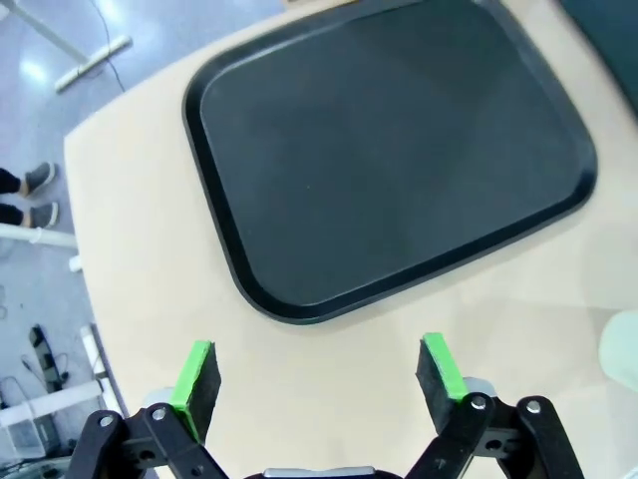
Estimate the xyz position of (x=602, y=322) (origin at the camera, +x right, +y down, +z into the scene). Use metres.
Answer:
(0.262, 0.070, 0.252)

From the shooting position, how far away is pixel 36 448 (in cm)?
121.3

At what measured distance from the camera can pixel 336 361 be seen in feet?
0.92

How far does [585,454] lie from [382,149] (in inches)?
14.04

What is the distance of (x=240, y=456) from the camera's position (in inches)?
10.98

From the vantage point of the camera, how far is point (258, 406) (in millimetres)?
282

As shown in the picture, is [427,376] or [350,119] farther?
[350,119]

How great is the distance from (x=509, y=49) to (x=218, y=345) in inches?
15.47

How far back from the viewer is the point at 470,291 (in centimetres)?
27.2

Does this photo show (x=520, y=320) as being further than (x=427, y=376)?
Yes

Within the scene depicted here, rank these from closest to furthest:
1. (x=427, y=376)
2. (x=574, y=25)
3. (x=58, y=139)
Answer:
(x=427, y=376) → (x=574, y=25) → (x=58, y=139)

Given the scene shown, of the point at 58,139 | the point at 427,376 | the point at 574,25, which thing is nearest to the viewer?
the point at 427,376

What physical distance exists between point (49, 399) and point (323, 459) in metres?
1.14

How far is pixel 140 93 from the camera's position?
0.33 metres

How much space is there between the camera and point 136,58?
1383mm

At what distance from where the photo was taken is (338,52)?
30.4cm

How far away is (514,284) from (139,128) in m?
0.38

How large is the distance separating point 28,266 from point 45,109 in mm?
846

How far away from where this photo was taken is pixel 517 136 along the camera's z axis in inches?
10.88

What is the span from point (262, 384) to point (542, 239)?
0.27m

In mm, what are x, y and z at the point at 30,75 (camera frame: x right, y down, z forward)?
(-1753, -1047, 1507)

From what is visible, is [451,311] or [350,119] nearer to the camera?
[451,311]

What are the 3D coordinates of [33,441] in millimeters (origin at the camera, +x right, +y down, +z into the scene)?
(-1448, 991, 1217)
